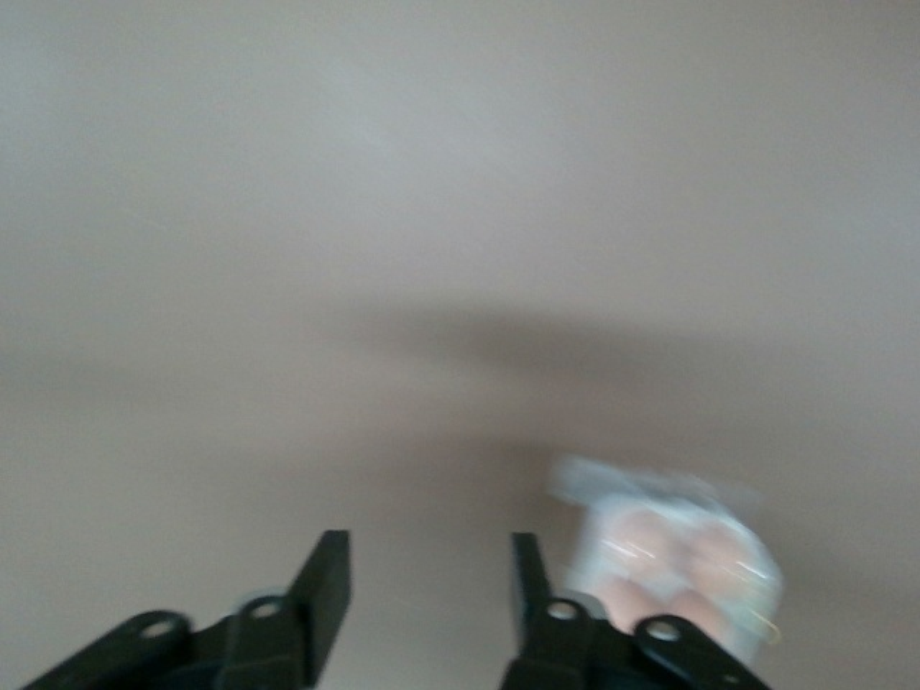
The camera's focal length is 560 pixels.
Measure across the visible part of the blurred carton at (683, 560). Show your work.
Physical span: about 15.2 cm
Opposite edges: (579, 533), (782, 587)
Apparent span = sqrt((782 - 579)^2 + (587 - 533)^2) = 210 px
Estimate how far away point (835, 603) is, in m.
0.397
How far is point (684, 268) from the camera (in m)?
0.349
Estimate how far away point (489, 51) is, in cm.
32.2
